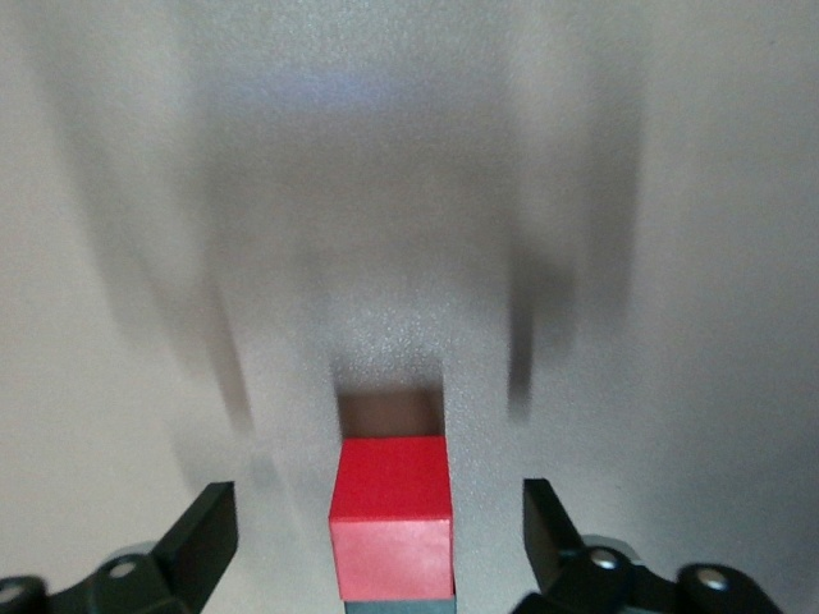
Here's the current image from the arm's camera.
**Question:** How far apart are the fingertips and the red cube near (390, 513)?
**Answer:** approx 1.1 inches

